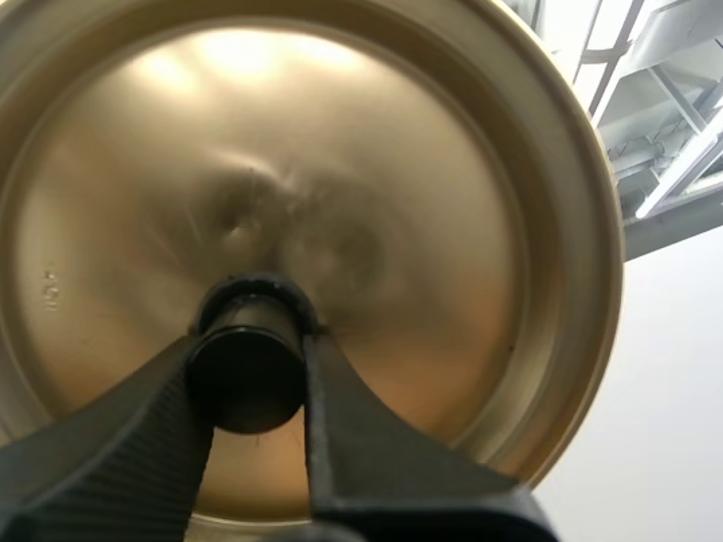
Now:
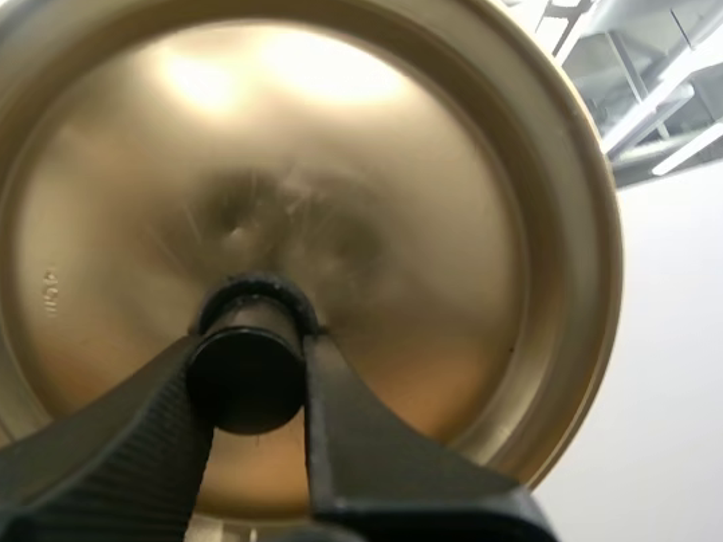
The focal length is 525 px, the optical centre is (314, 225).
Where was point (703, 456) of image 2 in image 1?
out of view
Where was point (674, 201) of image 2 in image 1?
out of view
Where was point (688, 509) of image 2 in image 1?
out of view
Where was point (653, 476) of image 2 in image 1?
out of view
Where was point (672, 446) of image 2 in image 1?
out of view
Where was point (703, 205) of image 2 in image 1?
out of view
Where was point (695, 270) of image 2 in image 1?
out of view
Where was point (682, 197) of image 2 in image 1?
out of view
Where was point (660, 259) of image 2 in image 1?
out of view
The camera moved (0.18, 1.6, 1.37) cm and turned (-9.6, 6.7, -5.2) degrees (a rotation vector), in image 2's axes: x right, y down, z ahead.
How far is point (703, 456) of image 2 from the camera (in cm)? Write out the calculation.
Same point in image 1: out of view, so can't triangulate
Depth by eye ≈ 43.7 cm
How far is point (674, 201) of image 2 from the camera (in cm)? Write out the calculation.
Same point in image 1: out of view, so can't triangulate
Depth by eye ≈ 48.3 cm
